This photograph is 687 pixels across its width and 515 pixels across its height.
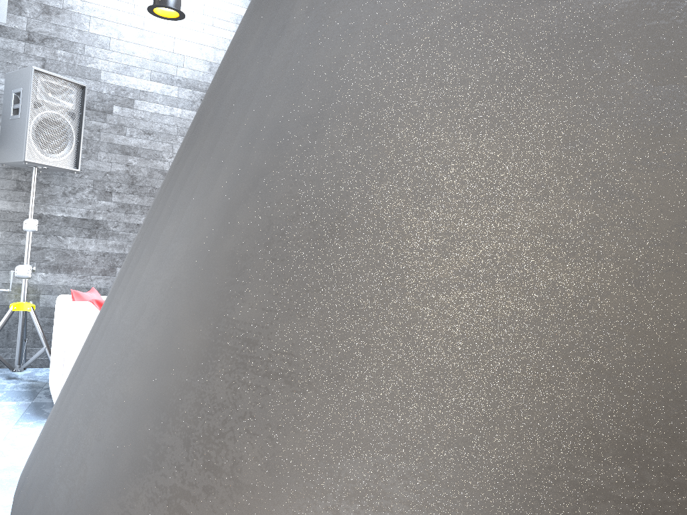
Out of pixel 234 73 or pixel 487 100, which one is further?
pixel 234 73

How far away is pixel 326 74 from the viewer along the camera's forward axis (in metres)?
0.26

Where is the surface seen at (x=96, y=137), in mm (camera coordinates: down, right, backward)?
(-1012, -2106, -5082)

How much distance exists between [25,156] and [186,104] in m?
1.62

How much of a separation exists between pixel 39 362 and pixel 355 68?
5.40 meters

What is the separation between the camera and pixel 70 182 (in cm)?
500

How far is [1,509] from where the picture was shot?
2361mm

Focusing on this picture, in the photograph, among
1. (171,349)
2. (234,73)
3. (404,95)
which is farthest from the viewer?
(234,73)

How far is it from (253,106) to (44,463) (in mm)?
221

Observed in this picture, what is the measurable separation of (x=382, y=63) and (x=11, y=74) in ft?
16.4

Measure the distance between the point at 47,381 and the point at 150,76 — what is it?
2.71 meters

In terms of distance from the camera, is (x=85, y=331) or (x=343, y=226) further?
(x=85, y=331)

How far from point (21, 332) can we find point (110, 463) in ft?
15.8

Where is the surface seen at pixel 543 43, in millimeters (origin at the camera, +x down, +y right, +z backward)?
(-69, 65, -194)

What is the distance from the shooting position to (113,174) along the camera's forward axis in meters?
5.15

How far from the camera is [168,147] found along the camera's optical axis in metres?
5.38

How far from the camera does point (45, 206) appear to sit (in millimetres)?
4911

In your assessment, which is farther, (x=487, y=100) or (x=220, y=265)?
(x=220, y=265)

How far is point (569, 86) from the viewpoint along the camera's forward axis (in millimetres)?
182

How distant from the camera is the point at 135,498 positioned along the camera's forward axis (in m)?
0.23

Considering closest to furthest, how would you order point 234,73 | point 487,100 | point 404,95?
1. point 487,100
2. point 404,95
3. point 234,73

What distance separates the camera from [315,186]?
0.23 meters

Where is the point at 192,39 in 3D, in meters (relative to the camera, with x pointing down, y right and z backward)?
(-1.99, -1.38, -5.45)
